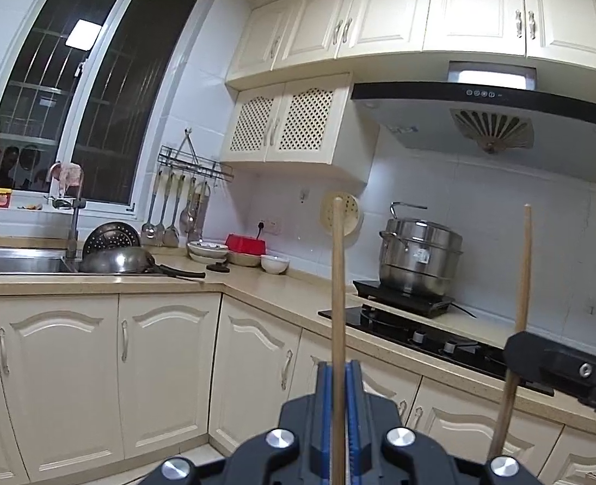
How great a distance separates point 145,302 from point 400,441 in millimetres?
1105

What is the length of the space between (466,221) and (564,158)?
50.4 cm

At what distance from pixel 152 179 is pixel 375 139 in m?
1.100

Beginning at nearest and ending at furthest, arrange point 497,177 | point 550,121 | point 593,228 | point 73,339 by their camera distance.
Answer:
point 550,121
point 73,339
point 593,228
point 497,177

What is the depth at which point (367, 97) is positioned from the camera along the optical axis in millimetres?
1046

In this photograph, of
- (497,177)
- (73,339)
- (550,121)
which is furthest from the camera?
(497,177)

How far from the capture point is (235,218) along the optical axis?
6.540ft

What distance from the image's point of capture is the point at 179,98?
5.091ft

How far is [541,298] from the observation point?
1.037m

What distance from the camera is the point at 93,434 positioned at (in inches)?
34.49

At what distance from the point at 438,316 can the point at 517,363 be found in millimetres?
955

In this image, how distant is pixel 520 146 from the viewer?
0.997 metres

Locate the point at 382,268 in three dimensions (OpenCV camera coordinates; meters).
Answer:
(0.286, 0.087, 1.112)

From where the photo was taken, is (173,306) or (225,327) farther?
(225,327)

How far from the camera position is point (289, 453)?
0.226 feet

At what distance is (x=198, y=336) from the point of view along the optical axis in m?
1.215

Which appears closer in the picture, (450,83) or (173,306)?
(450,83)

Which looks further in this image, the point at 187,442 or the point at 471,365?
the point at 187,442

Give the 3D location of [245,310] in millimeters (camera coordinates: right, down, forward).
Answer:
(-192, 243, 1189)

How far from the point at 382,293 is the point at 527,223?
91.0 cm

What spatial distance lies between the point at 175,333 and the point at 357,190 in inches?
41.08

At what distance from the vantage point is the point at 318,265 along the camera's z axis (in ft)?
5.598

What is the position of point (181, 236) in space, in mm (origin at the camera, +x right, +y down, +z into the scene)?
(-620, -45, 1715)
